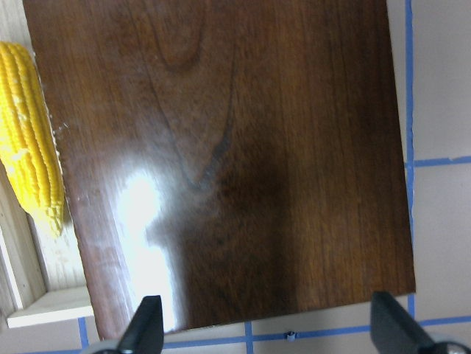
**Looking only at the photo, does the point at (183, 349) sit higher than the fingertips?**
No.

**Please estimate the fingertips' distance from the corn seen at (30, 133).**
10.2 inches.

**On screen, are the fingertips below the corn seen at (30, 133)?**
Yes.

